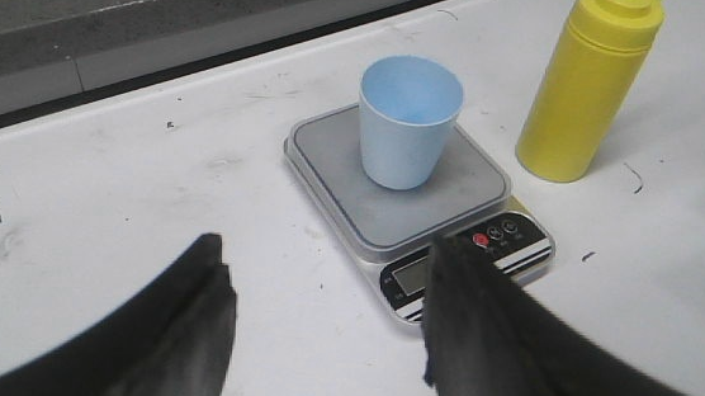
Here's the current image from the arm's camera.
distance from the cup seen at (410, 98) to the bottle seen at (613, 24)? Answer: 15.0 cm.
How wide does the cup measure? Answer: 6.5 cm.
How long is it, the cup? Answer: 9.9 cm.
